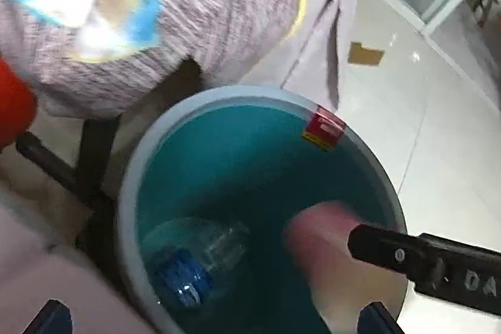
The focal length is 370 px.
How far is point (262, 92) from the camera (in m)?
0.29
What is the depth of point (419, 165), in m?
0.96
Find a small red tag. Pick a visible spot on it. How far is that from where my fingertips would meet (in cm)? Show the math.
Where the fingertips would meet: pixel (210, 303), depth ≈ 13.1 cm
Small red tag: pixel (323, 127), depth ≈ 31.3 cm
Forward = object depth - fingertip depth = 31.3 - 13.1 = 18.2 cm
Right of the fingertips ≈ 9.9 cm
Down from the fingertips ≈ -10.3 cm
Straight-line distance = √(forward² + right² + down²) = √(18.2² + 9.9² + (-10.3)²) = 23.1 cm
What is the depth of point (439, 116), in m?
1.10
